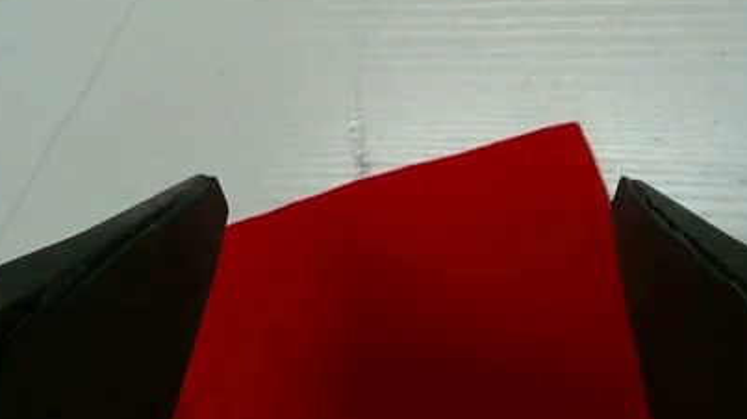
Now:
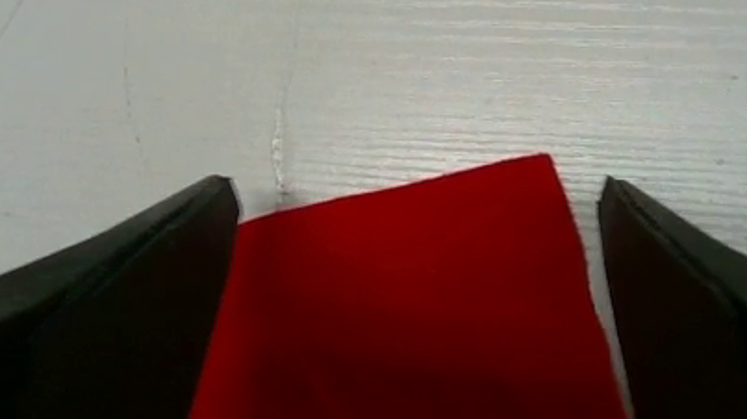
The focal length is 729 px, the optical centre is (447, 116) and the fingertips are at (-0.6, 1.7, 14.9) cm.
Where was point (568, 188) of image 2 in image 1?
[594, 150]
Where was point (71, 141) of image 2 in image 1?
[179, 132]
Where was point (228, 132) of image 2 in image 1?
[312, 118]
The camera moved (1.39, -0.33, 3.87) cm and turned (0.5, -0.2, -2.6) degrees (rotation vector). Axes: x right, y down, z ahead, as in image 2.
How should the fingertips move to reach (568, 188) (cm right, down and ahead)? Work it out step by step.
Same point in image 1: (594, 150)
Lens distortion: small
Without the rotation = (594, 150) rotated by (-0.5, 0.2, 2.6) degrees = (595, 163)
Disparity in x = 595 - 568 = 27 px
Pixels from centre = 595 - 447 = 148 px
Depth = (focal length * move right - pixels from centre * move ahead) / disparity = (729 * 1.39 - 148 * 3.87) / 27 = (1013.31 - 572.76) / 27 = 440.55 / 27 = 16.3 cm
Right of the camera = (x - centre x) * depth / focal length = (568 - 447) * 16.3 / 729 = 2.7 cm
Down from the camera = (y - centre y) * depth / focal length = (188 - 116) * 16.3 / 729 = 1.6 cm
From the fingertips = (right, down, depth) - fingertips = (2.7, 1.6, 16.3) - (-0.6, 1.7, 14.9) = (3.3, -0.1, 1.4) cm
Between the fingers? maybe
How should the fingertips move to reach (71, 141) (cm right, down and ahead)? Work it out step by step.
Same point in image 1: (179, 132)
Lens distortion: small
Without the rotation = (179, 132) rotated by (-0.5, 0.2, 2.6) degrees = (181, 126)
Disparity in x = 181 - 71 = 110 px
Pixels from centre = 181 - 447 = -266 px
Depth = (focal length * move right - pixels from centre * move ahead) / disparity = (729 * 1.39 - (-266) * 3.87) / 110 = (1013.31 - (-1029.42)) / 110 = 2042.73 / 110 = 18.6 cm
Right of the camera = (x - centre x) * depth / focal length = (71 - 447) * 18.6 / 729 = -9.6 cm
Down from the camera = (y - centre y) * depth / focal length = (141 - 116) * 18.6 / 729 = 0.6 cm
From the fingertips = (right, down, depth) - fingertips = (-9.6, 0.6, 18.6) - (-0.6, 1.7, 14.9) = (-9.0, -1.1, 3.7) cm
Between the fingers? no
